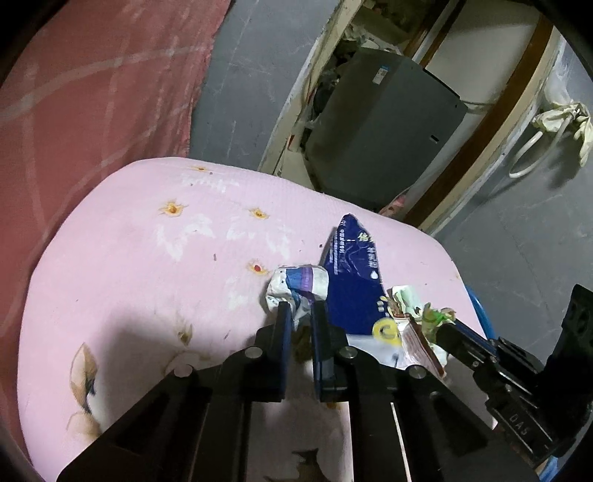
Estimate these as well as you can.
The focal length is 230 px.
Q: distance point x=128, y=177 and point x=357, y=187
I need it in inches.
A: 43.9
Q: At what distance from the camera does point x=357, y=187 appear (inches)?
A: 44.5
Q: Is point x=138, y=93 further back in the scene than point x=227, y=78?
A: No
